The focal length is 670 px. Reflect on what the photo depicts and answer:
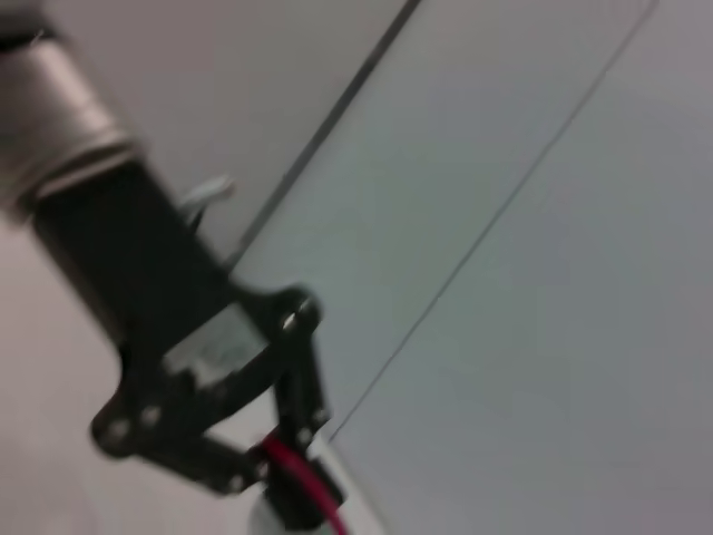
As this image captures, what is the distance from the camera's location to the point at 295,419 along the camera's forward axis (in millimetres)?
204

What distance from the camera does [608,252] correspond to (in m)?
0.499

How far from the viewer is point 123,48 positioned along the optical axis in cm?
59.0

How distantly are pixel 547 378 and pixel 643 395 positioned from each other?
0.067 meters

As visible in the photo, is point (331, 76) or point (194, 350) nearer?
point (194, 350)

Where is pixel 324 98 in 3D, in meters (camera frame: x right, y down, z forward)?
(-0.043, -0.188, 0.743)

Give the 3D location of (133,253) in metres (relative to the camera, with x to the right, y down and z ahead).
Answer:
(-0.065, -0.004, 0.190)

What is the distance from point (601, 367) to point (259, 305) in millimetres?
346

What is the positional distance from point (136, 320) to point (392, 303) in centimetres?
43.9

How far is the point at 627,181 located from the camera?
504mm

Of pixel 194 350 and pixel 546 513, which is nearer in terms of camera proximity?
pixel 194 350

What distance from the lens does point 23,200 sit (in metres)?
0.181

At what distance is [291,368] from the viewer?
0.204m

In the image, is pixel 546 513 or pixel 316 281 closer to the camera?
pixel 546 513

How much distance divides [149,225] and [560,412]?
14.71 inches

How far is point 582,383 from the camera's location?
0.483 m

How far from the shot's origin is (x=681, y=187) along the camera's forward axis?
1.568ft

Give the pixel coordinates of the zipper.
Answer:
(314, 486)
